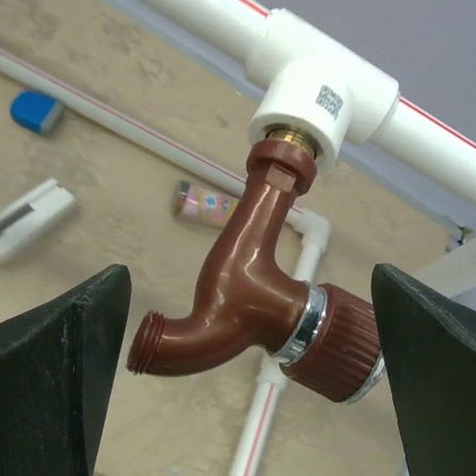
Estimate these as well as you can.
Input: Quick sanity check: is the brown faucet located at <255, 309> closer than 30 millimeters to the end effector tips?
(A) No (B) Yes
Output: B
